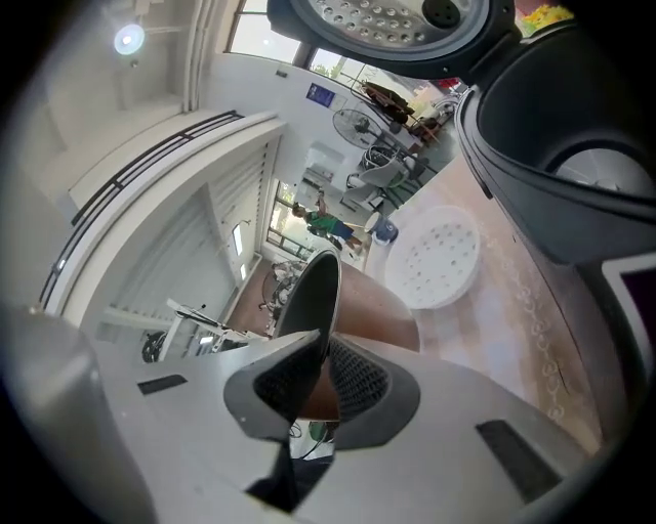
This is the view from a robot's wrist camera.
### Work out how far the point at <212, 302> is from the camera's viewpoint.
Roughly 3.75 m.

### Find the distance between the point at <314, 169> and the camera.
Roughly 2.77 m.

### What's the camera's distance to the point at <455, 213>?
Roughly 0.25 m.

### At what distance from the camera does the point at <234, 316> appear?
Roughly 4.40 m.

